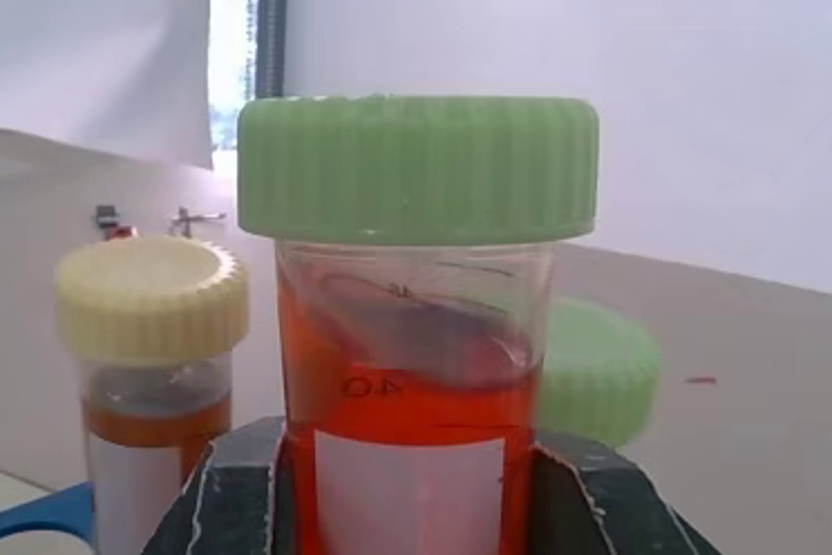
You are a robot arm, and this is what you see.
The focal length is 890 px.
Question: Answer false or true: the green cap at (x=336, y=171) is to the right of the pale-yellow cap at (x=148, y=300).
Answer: True

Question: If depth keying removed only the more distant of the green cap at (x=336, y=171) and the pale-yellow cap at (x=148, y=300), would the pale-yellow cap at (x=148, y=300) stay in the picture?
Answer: No

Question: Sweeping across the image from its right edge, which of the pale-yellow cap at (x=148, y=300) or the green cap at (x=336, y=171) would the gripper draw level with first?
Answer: The green cap

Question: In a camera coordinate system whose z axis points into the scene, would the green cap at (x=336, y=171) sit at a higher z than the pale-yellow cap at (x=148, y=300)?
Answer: No

